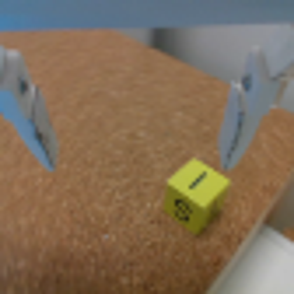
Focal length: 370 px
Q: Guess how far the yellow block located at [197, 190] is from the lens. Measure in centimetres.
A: 25.7 cm
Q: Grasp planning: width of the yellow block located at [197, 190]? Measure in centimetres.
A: 3.6 cm
